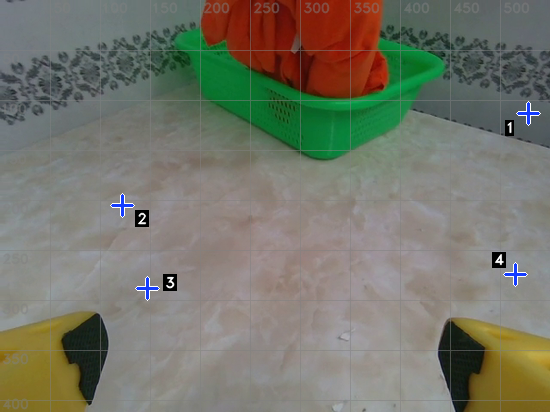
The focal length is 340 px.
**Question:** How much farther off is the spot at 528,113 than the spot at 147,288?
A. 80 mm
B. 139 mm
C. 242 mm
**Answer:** C

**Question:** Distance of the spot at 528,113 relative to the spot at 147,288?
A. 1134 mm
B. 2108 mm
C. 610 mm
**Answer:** C

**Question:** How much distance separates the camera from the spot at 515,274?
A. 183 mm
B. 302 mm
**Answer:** B

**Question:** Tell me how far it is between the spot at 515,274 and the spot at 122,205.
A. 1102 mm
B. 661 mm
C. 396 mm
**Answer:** C

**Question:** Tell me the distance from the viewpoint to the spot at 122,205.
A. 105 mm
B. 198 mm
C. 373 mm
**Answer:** C

